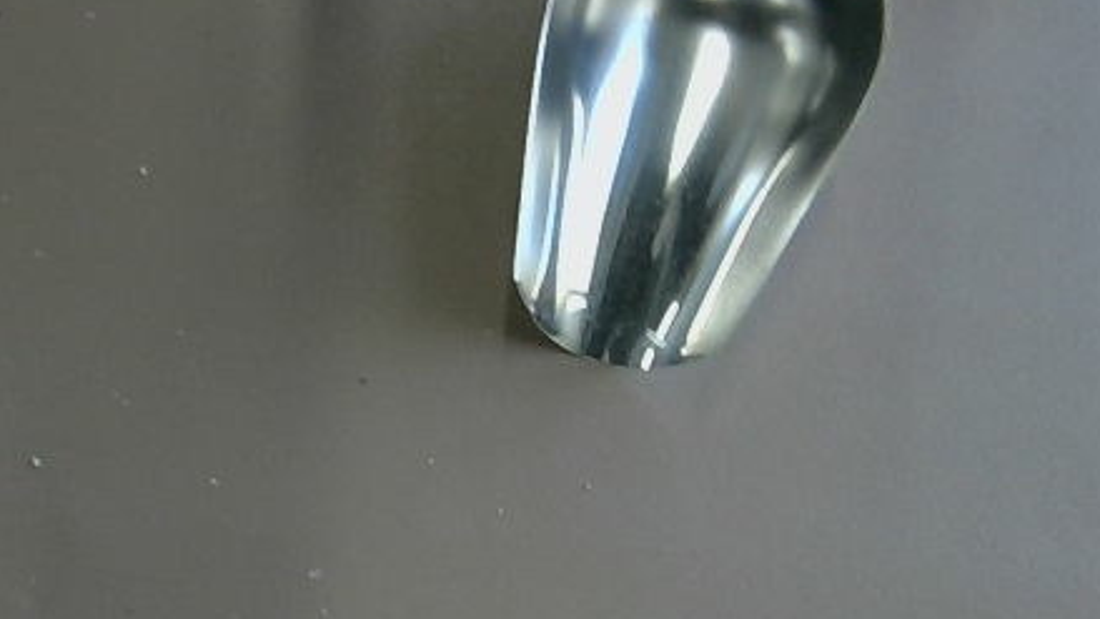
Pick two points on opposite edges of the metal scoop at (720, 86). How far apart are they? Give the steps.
Actual size ~ 9.2 cm
Edges: (540, 61), (857, 106)
Apparent size = sqrt((857 - 540)**2 + (106 - 61)**2) = 320 px
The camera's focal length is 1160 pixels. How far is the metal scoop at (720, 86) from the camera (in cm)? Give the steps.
Distance = focal length * actual size / apparent size = 1160 * 9.2 / 320 = 33.4 cm
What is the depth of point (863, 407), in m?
0.365
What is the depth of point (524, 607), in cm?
36.4
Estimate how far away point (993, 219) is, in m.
0.367
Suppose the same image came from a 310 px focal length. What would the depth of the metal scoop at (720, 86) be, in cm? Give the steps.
Distance = focal length * actual size / apparent size = 310 * 9.2 / 320 = 8.9 cm
